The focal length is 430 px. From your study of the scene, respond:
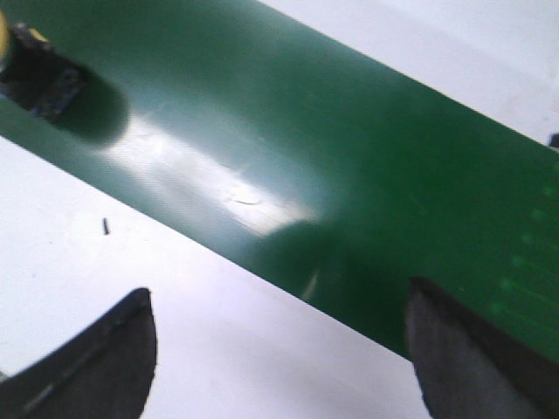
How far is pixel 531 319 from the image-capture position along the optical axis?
9.66 inches

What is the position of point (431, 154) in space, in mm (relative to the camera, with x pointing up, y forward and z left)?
(26, 252, -90)

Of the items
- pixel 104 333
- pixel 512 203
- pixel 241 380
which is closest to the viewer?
pixel 104 333

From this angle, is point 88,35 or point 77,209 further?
point 77,209

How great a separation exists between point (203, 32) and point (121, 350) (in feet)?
0.71

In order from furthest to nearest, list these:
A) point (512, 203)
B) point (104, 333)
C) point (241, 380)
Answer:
point (241, 380)
point (512, 203)
point (104, 333)

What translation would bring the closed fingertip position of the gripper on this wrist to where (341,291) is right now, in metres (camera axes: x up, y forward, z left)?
(-0.021, 0.132, -0.035)

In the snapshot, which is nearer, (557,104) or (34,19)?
(34,19)

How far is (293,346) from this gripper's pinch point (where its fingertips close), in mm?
215

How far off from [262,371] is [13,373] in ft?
0.60

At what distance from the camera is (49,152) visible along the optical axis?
25.9 centimetres

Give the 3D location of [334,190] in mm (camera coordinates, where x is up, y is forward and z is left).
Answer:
(5, 252, -34)

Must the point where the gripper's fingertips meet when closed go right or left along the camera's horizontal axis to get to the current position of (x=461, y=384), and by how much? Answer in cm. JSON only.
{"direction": "right", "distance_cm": 3.4}

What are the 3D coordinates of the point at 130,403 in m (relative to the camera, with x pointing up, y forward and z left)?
(-0.046, 0.097, 0.033)

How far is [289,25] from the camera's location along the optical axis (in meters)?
0.26

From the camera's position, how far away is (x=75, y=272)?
1.063 feet

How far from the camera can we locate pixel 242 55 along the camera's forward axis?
26.0cm

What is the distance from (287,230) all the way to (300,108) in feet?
0.24

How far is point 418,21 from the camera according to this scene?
33.0cm

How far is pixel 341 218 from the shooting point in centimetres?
25.1

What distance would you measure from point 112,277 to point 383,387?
0.21 m

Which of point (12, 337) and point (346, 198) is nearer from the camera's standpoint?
point (346, 198)

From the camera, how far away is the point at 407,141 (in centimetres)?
25.3

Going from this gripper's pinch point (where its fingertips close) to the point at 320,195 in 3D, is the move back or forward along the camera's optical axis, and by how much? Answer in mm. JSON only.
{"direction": "forward", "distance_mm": 136}

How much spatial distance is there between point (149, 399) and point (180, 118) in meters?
0.21

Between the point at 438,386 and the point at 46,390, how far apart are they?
7.9cm

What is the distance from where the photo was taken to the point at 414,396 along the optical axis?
1.027 ft
